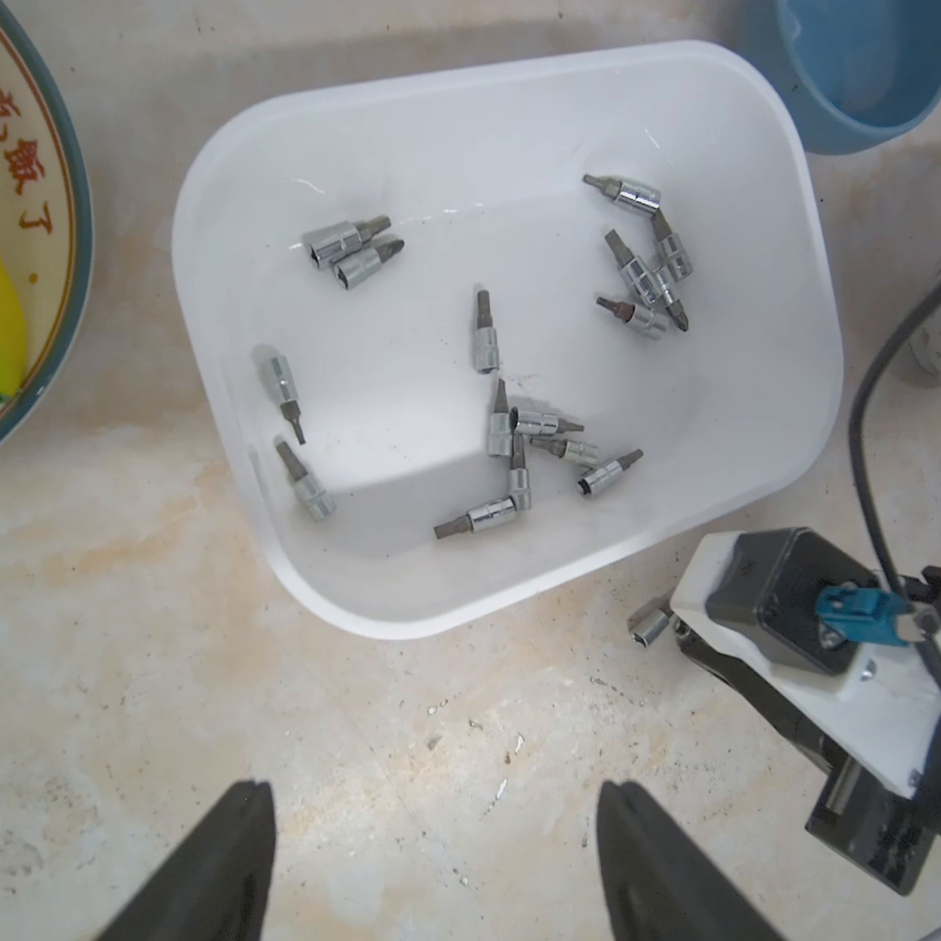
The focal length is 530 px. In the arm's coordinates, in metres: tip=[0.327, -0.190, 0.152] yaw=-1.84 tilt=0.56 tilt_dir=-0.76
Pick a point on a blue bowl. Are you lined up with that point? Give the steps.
Blue bowl: at (854, 60)
Where the gripper would land: (325, 618)
Offset right in the picture ≈ 0.275 m
Offset up in the picture ≈ 0.265 m
Picture right, in the arm's axes = (cos(yaw), sin(yaw)) = (cos(-1.84), sin(-1.84)) = (-0.266, -0.964)
Picture up, in the arm's axes = (-sin(yaw), cos(yaw)) = (0.964, -0.266)
Move = offset right × picture right + offset up × picture up = 0.275 × (-0.266, -0.964) + 0.265 × (0.964, -0.266) = (0.182, -0.336) m
New position = tip + move = (0.327, -0.190) + (0.182, -0.336) = (0.509, -0.526) m
Length of the move = √(0.182² + (-0.336)²) = 0.382 m
Lined up (within 0.02 m)? 0.382 ≥ 0.02, so no
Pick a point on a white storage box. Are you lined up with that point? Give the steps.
White storage box: at (462, 151)
Where the gripper would land: (325, 618)
Offset right in the picture ≈ 0.047 m
Offset up in the picture ≈ 0.172 m
Picture right, in the arm's axes = (cos(yaw), sin(yaw)) = (cos(-1.84), sin(-1.84)) = (-0.266, -0.964)
Picture up, in the arm's axes = (-sin(yaw), cos(yaw)) = (0.964, -0.266)
Move = offset right × picture right + offset up × picture up = 0.047 × (-0.266, -0.964) + 0.172 × (0.964, -0.266) = (0.153, -0.091) m
New position = tip + move = (0.327, -0.190) + (0.153, -0.091) = (0.480, -0.281) m
Length of the move = √(0.153² + (-0.091)²) = 0.178 m
Lined up (within 0.02 m)? 0.178 ≥ 0.02, so no
